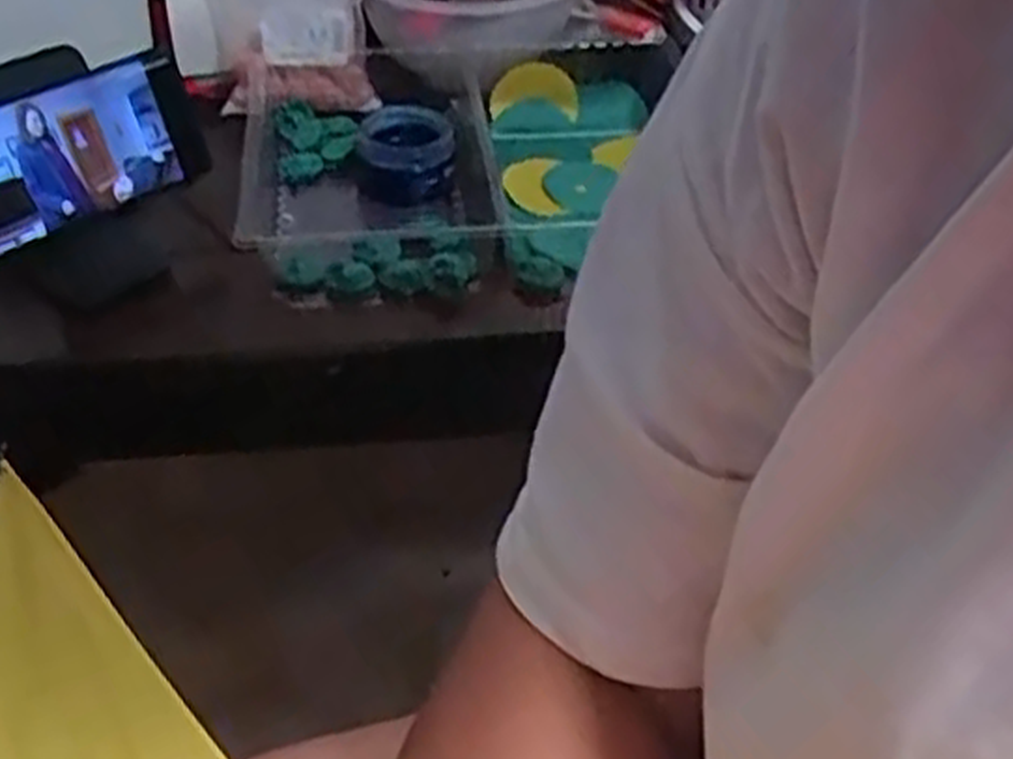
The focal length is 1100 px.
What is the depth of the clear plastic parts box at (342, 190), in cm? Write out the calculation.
Edges: (234, 222), (488, 174)
Real size ≈ 15.7 cm
Apparent size = √((488 - 234)² + (222 - 174)²) = 258 px
Distance from the camera = focal length · real size / apparent size = 1100 · 15.7 / 258 = 66.9 cm
